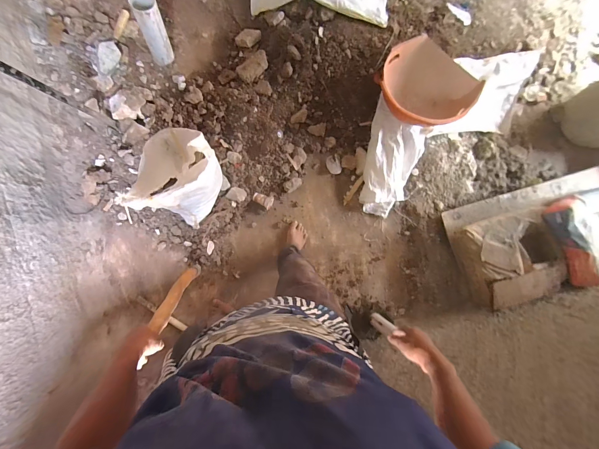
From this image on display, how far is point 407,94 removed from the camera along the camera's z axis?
1.256 metres

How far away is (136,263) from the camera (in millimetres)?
1222

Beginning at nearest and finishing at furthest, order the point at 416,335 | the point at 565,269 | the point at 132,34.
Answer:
1. the point at 416,335
2. the point at 132,34
3. the point at 565,269

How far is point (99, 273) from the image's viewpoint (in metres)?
1.149

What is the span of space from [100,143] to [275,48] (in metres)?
0.849

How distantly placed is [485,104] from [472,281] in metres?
0.868

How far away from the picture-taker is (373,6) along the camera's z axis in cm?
121.1

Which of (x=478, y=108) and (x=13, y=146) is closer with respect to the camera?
(x=13, y=146)

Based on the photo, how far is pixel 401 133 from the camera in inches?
50.40

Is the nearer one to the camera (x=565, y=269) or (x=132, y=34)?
(x=132, y=34)

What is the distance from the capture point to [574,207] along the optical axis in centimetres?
122.9

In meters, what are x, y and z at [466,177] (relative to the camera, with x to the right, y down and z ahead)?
(0.839, -0.234, 1.418)

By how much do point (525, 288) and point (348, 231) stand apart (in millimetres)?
775

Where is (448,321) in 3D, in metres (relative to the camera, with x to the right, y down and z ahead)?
(0.673, 0.435, 1.273)

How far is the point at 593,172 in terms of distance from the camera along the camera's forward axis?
1499mm

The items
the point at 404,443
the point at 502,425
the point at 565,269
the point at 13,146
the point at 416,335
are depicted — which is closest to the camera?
the point at 404,443

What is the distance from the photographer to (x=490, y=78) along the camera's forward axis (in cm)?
132.3

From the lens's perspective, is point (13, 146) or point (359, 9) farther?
point (359, 9)

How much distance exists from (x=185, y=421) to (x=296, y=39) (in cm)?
134.0

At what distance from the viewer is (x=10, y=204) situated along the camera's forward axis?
2.718ft

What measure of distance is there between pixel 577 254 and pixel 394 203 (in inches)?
31.30

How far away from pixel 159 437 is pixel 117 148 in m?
1.300

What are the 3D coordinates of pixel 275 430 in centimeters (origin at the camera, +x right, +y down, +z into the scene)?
(-1.7, 14.8, 20.3)
